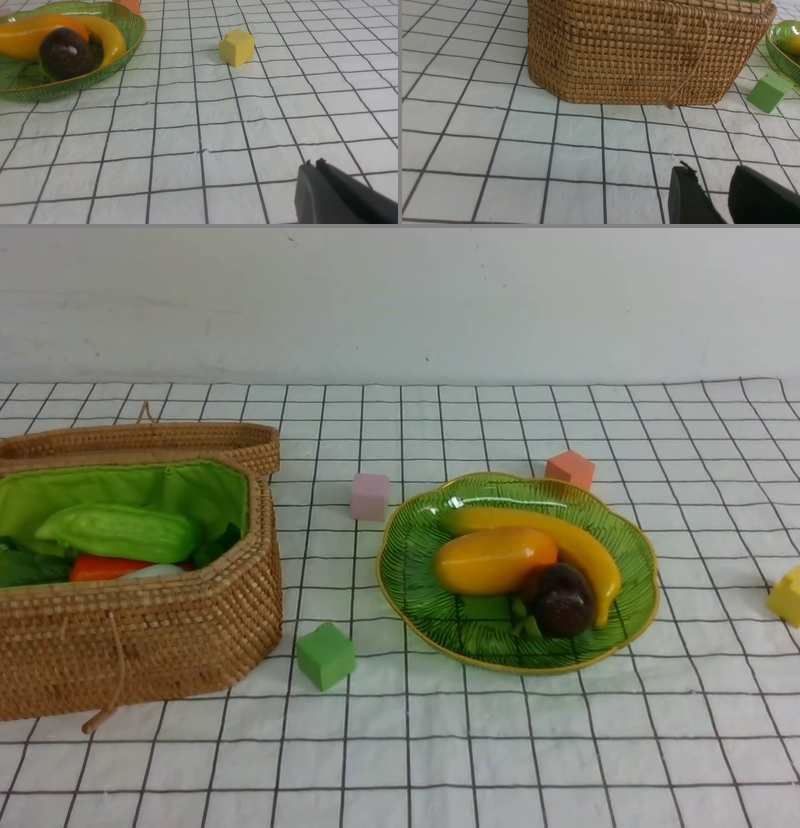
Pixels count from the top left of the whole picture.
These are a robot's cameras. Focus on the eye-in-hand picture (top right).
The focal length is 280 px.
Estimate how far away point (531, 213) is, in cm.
22.4
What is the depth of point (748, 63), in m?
0.47
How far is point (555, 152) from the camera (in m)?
0.27
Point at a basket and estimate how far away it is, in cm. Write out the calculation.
Position in the image: (644, 56)
Opposite edges: (527, 54), (752, 54)
Size in pixels = 752 - 527 = 225 px
Real size ≈ 24.9 cm
Depth = focal length × real size / size in pixels = 280 × 24.9 / 225 = 31.0 cm
